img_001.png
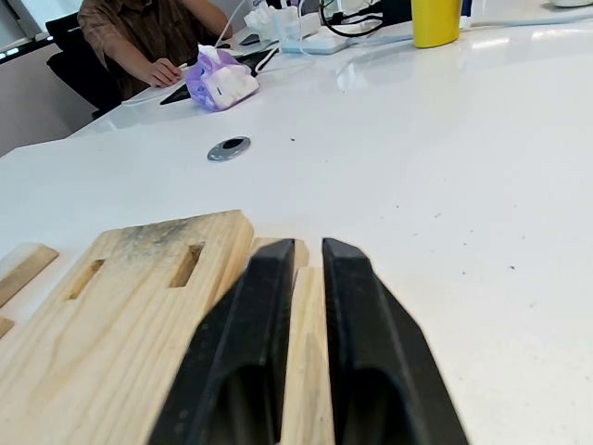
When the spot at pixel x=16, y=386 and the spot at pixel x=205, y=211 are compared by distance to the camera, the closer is the spot at pixel x=16, y=386.
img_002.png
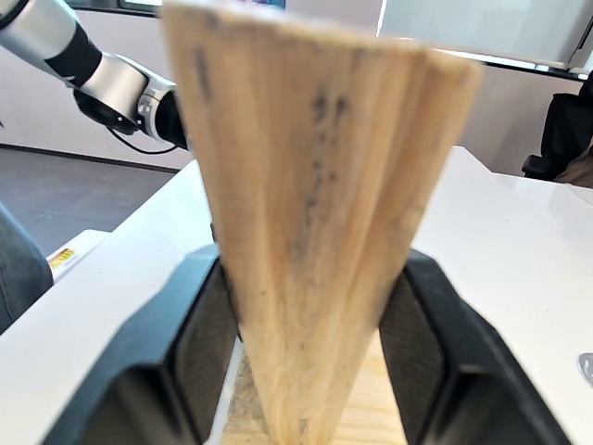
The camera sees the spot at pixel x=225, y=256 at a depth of 0.068 m.
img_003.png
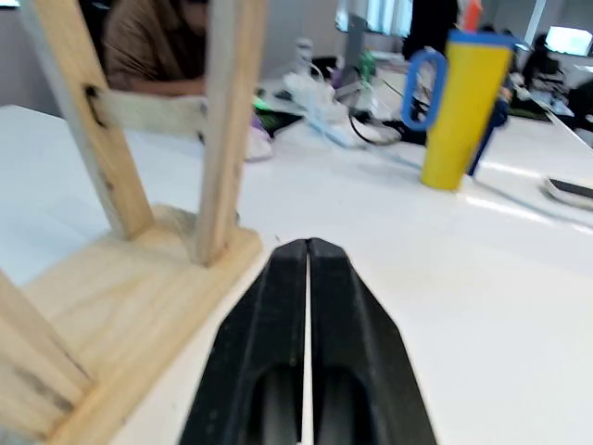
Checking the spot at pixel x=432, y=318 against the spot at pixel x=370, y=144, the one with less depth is the spot at pixel x=432, y=318.
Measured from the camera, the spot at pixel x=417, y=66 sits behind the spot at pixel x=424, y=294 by 0.127 m.
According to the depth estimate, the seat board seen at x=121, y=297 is 0.215 m from the camera.
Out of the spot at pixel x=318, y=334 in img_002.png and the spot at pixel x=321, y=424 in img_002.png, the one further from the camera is the spot at pixel x=321, y=424 in img_002.png.
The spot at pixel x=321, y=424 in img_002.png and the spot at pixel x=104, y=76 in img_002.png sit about 0.400 m from each other.
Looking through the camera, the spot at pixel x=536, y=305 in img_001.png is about 0.131 m away.
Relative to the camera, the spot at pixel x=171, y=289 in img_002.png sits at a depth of 0.064 m.
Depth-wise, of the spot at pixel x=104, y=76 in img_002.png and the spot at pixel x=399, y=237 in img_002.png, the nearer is the spot at pixel x=399, y=237 in img_002.png.
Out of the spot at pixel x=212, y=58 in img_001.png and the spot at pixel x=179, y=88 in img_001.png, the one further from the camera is the spot at pixel x=179, y=88 in img_001.png.
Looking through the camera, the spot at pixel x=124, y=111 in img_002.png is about 0.332 m away.
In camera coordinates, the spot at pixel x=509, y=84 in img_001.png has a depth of 0.284 m.
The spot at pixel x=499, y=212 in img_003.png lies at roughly 0.414 m from the camera.
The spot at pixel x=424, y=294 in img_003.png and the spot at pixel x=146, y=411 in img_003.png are 0.239 m apart.
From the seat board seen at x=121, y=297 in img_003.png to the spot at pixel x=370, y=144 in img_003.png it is 0.572 m.
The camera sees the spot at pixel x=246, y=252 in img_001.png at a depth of 0.205 m.
